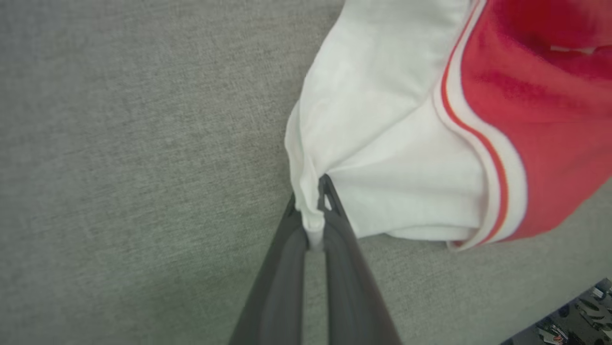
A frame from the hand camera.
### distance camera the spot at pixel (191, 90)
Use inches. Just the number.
4.1

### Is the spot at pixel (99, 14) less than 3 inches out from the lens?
no

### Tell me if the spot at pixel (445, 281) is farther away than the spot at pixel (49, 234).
yes

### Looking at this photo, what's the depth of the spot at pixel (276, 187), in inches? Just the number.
4.2

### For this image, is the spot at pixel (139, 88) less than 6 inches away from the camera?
yes

